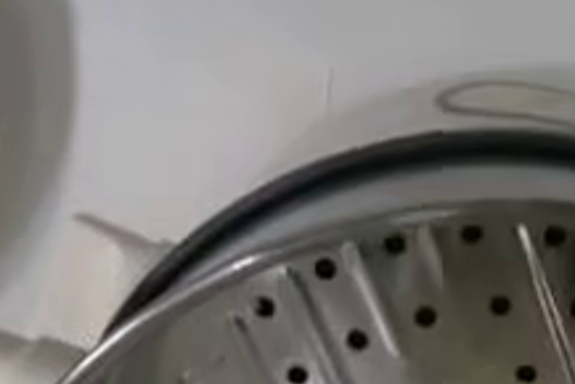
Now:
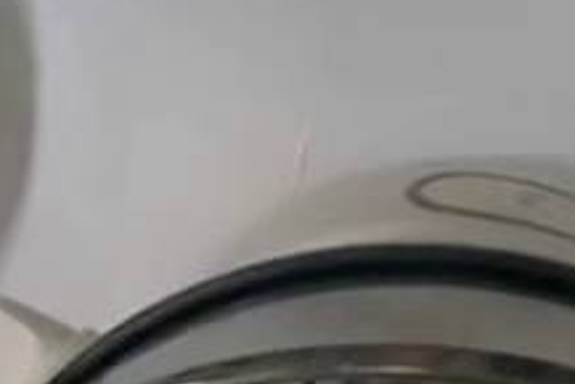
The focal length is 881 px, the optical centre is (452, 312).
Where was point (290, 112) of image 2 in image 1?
[315, 40]
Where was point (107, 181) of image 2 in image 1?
[148, 118]
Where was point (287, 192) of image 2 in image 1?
[318, 116]
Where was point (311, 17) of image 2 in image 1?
out of view
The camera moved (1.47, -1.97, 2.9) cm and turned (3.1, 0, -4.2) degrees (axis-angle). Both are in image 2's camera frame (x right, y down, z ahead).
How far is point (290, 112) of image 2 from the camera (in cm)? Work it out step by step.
Same point in image 1: (315, 40)
Lens distortion: small
Corrected for the turn = (315, 40) rotated by (-3.1, 0, 4.2) degrees = (335, 82)
Parallax in x = 335 - 290 = 45 px
Pixels from centre = 335 - 452 = -117 px
Depth = (focal length · move right - pixels from centre · move ahead) / parallax = (881 · 1.47 - (-117) · 2.9) / 45 = (1295.07 - (-339.3)) / 45 = 1634.37 / 45 = 36.3 cm
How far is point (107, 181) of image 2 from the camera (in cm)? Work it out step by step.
Same point in image 1: (148, 118)
Lens distortion: small
Corrected for the turn = (148, 118) rotated by (-3.1, 0, 4.2) degrees = (164, 146)
Parallax in x = 164 - 107 = 57 px
Pixels from centre = 164 - 452 = -288 px
Depth = (focal length · move right - pixels from centre · move ahead) / parallax = (881 · 1.47 - (-288) · 2.9) / 57 = (1295.07 - (-835.2)) / 57 = 2130.27 / 57 = 37.4 cm
